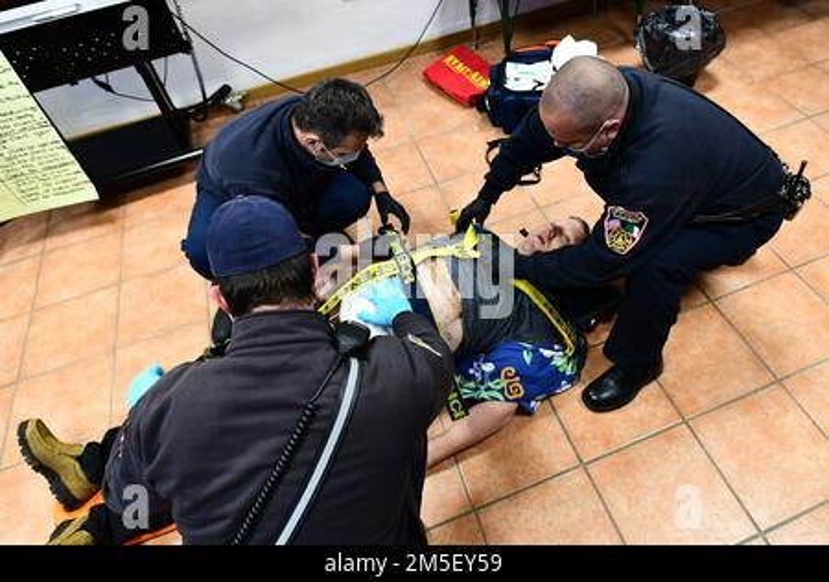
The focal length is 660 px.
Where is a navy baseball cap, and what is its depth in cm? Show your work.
Pixel: (251, 236)
Edges: (207, 245), (297, 227)
Size in the image = √((297 − 207)² + (245 − 227)²) = 92 px
Real size ≈ 18.2 cm
Depth = focal length × real size ÷ size in the image = 660 × 18.2 ÷ 92 = 130.6 cm
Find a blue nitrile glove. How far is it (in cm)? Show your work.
Pixel: (384, 302)
Edges: (367, 323), (398, 280)
Size in the image = √((398 − 367)² + (323 − 280)²) = 53 px
Real size ≈ 13.4 cm
Depth = focal length × real size ÷ size in the image = 660 × 13.4 ÷ 53 = 166.9 cm
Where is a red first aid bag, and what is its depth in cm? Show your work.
Pixel: (461, 74)
Edges: (430, 65), (489, 83)
Size in the image = √((489 − 430)² + (83 − 65)²) = 62 px
Real size ≈ 29.3 cm
Depth = focal length × real size ÷ size in the image = 660 × 29.3 ÷ 62 = 311.9 cm
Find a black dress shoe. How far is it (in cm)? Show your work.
Pixel: (618, 387)
Edges: (584, 404), (660, 367)
Size in the image = √((660 − 584)² + (404 − 367)²) = 85 px
Real size ≈ 24.8 cm
Depth = focal length × real size ÷ size in the image = 660 × 24.8 ÷ 85 = 192.6 cm
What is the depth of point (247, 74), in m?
3.210
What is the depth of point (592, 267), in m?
1.750
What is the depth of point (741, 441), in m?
1.877
